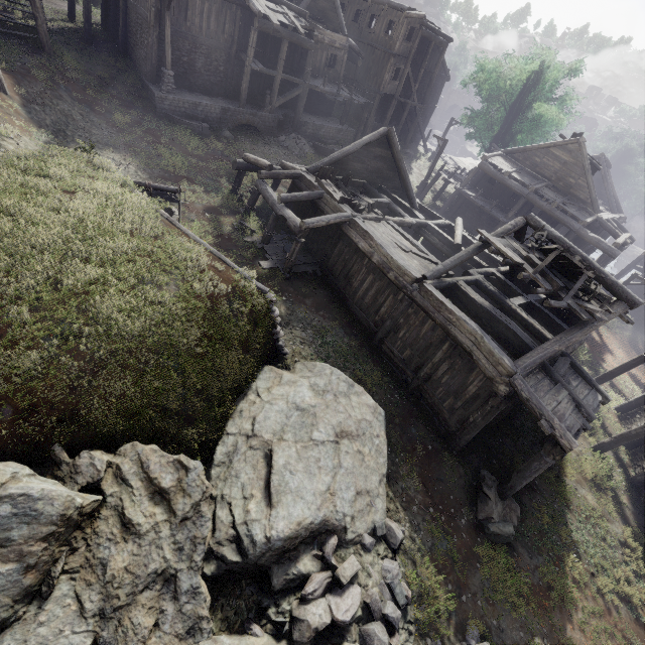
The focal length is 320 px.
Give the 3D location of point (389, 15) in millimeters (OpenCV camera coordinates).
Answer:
(5647, -25856, 27172)

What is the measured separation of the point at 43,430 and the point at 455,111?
9631 centimetres

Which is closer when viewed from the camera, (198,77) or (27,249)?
(27,249)

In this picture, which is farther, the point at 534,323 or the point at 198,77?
the point at 198,77

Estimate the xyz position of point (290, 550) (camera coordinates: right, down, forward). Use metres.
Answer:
(-0.72, 5.15, 7.28)

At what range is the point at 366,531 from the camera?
838 cm

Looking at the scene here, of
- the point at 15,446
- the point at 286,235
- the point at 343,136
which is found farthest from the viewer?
the point at 343,136

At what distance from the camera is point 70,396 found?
20.0 ft

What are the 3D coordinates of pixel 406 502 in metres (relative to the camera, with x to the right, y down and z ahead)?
(2.58, 5.51, 9.88)

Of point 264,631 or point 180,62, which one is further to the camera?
point 180,62

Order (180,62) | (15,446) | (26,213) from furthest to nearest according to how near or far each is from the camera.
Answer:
(180,62) → (26,213) → (15,446)

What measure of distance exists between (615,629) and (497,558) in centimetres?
396

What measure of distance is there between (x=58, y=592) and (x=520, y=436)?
15.3m

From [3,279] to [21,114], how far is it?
13195 mm

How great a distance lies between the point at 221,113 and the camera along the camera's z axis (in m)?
21.7

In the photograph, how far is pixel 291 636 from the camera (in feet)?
21.5

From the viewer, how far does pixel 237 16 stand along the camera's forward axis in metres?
20.7

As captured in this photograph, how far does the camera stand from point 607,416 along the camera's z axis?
672 inches

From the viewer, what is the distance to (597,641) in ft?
29.7

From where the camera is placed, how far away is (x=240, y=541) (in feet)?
23.1

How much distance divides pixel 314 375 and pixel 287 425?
213 centimetres

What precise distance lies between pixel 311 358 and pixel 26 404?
819 cm

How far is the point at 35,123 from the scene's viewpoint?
14.6 m
